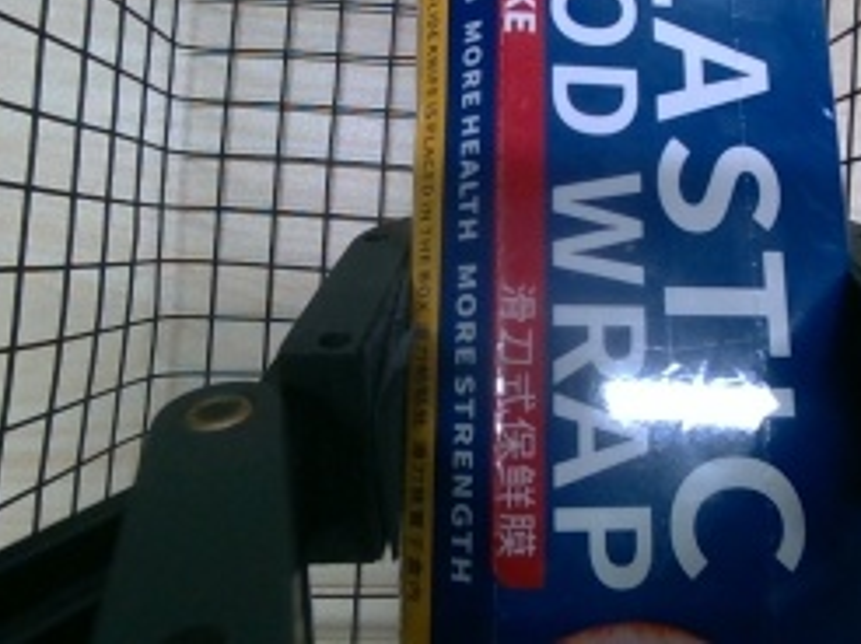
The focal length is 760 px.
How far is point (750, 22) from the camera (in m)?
0.090
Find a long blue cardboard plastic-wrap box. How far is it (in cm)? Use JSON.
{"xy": [631, 512], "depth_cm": 7.6}
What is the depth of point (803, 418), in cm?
8.1
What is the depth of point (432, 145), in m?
0.085
